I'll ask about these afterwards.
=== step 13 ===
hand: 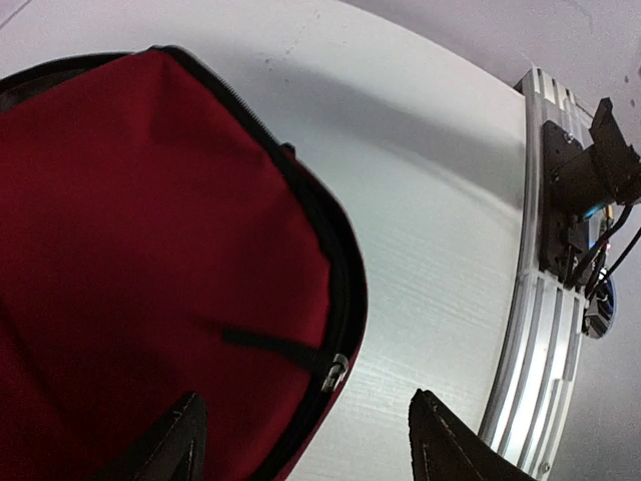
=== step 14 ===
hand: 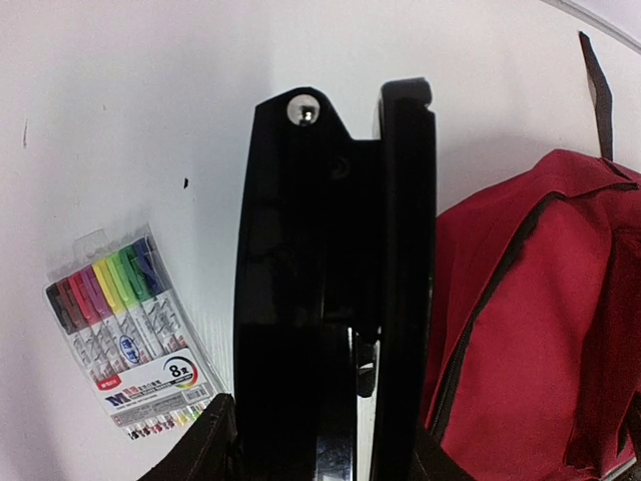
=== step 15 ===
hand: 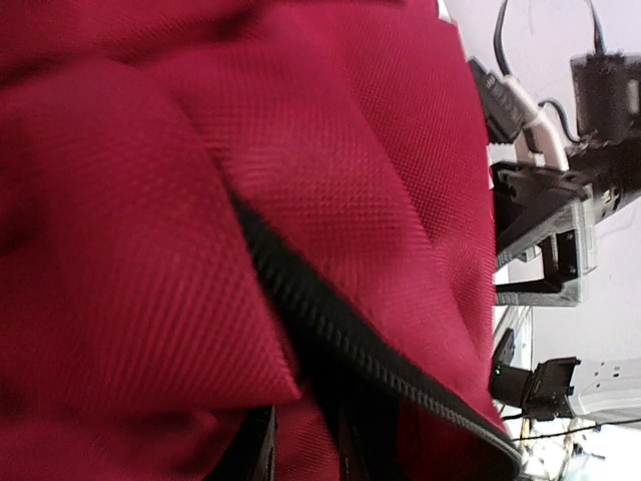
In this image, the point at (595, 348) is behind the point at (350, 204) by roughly 39.5 cm.
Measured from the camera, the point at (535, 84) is 38.0 cm away.
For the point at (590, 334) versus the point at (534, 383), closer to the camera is the point at (534, 383).
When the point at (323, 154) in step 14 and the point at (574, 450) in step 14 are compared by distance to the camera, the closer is the point at (323, 154) in step 14.
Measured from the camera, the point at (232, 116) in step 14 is 23.9 cm away.
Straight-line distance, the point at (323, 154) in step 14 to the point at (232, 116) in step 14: 18.7 cm.
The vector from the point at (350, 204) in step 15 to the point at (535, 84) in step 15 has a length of 48.5 cm.
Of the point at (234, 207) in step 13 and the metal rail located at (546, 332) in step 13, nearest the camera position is the point at (234, 207) in step 13.
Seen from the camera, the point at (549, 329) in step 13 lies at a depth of 25.5 cm.
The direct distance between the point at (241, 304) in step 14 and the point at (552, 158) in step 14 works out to 23.8 cm.
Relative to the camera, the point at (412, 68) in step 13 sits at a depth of 34.2 cm.
